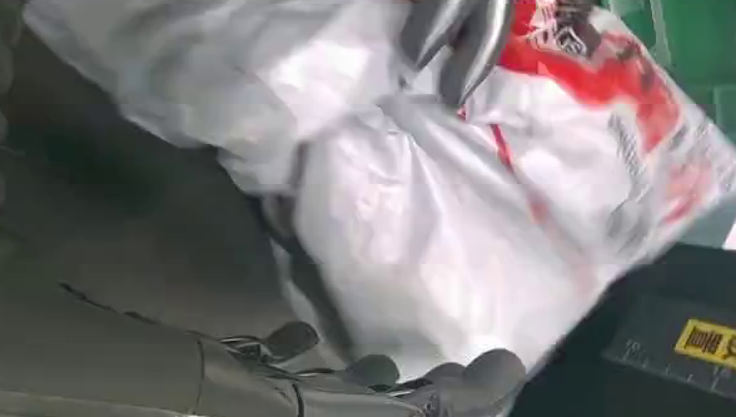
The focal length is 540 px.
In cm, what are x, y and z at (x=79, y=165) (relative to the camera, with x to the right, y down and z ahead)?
(-9.8, -1.4, 18.5)

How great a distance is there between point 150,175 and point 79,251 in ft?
0.117

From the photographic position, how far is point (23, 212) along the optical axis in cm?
17.6

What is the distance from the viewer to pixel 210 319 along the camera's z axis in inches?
8.83

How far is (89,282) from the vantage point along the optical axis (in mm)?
192

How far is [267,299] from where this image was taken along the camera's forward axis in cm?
23.9

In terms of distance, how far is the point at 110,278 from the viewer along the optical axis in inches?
7.74

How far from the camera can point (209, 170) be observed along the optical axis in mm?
215

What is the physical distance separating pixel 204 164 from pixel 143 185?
2.5 centimetres

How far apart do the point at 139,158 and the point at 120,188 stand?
1.3 cm

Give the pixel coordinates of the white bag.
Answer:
(433,212)

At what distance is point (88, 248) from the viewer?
190 millimetres

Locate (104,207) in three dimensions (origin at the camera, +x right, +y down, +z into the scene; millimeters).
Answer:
(-93, 0, 192)

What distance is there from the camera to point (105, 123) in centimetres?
18.8
